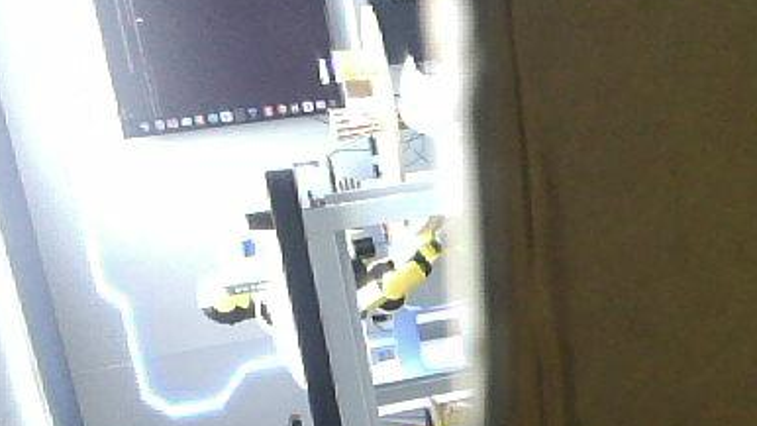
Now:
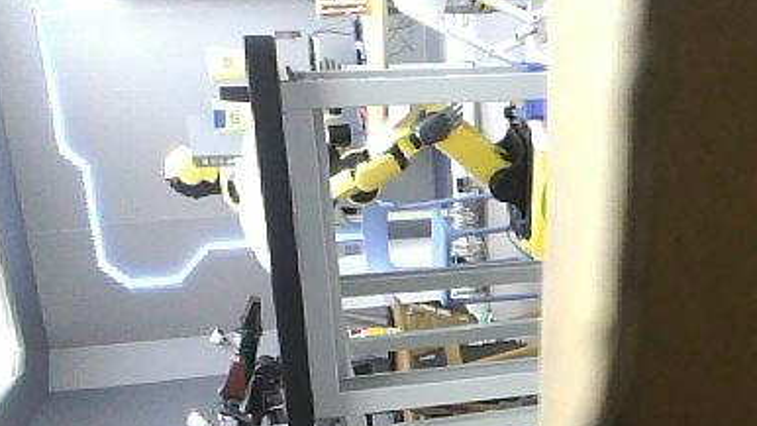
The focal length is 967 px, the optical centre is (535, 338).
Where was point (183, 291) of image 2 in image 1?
[225, 415]
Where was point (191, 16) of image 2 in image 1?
[214, 151]
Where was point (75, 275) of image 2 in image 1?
[120, 409]
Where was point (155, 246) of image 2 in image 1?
[195, 373]
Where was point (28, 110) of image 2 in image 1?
[66, 257]
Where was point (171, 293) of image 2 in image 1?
[214, 419]
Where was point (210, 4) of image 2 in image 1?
[232, 138]
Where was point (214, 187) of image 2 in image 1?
[248, 312]
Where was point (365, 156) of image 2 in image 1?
[390, 265]
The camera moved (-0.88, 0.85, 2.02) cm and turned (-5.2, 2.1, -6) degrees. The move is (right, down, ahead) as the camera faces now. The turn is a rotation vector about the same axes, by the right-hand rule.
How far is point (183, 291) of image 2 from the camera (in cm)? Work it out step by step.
Match in image 1: (225, 415)
Lens distortion: small
Without the rotation = (225, 415) rotated by (5.2, -2.1, 6) degrees = (184, 293)
Disparity in y = 293 - 291 = 2 px, too small to triangulate
Depth by eye ≈ 611.2 cm
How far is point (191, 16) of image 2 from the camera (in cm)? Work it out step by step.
Match in image 1: (214, 151)
Lens distortion: small
Without the rotation = (214, 151) rotated by (5.2, -2.1, 6) degrees = (193, 19)
Disparity in y = 19 - 16 = 3 px, too small to triangulate
Depth by eye ≈ 564.5 cm
